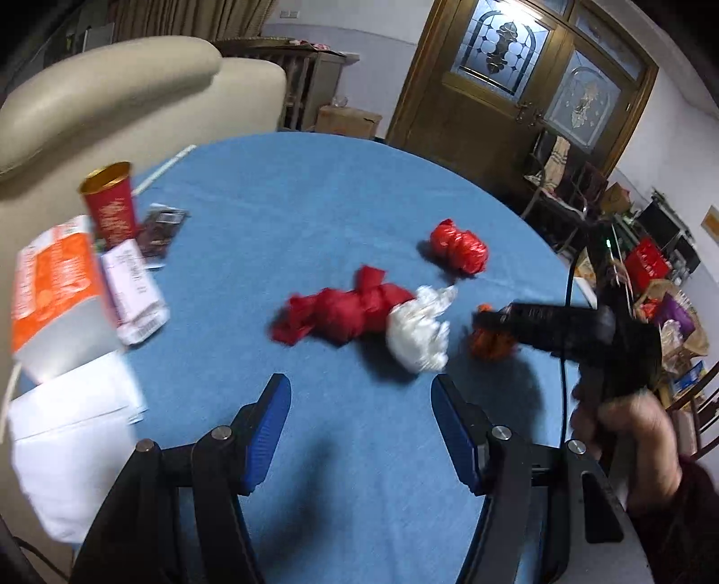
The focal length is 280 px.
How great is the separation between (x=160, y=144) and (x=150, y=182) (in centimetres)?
10.8

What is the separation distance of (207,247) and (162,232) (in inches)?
2.33

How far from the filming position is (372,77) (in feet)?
5.68

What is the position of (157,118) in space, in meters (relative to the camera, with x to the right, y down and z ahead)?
(-0.341, -0.324, 0.288)

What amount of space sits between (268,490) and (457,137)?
270.0 cm

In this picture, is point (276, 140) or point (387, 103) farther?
point (387, 103)

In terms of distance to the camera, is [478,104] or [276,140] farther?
[478,104]

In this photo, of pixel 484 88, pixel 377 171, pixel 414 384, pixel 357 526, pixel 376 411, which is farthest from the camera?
pixel 484 88

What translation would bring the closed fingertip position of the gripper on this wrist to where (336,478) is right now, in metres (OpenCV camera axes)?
(-0.014, 0.076, 0.026)

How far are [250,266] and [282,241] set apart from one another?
5.2 cm

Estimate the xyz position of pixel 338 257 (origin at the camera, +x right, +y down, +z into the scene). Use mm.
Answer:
(-21, -54, 287)

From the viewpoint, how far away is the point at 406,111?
6.337 feet

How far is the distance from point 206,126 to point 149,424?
0.57 m

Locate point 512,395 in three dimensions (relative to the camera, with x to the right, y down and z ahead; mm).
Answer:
(151, 85, 232)

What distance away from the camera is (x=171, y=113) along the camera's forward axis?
0.31 metres

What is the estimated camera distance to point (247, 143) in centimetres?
43.4

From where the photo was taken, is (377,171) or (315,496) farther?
(377,171)

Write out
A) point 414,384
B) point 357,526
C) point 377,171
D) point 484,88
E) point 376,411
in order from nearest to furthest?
1. point 357,526
2. point 376,411
3. point 414,384
4. point 377,171
5. point 484,88

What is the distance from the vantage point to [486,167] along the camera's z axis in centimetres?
218.5

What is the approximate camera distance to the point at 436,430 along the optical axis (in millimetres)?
194

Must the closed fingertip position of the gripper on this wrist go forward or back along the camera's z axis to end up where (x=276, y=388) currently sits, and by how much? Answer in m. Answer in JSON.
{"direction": "back", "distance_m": 0.027}

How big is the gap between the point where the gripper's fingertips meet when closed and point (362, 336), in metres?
0.10

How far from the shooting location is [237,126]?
0.52 meters

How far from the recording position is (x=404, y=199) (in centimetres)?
41.5

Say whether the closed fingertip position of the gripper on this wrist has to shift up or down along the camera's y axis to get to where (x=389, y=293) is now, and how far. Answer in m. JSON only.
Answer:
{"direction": "up", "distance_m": 0.047}

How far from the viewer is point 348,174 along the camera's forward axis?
427mm

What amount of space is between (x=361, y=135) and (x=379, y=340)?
2067mm
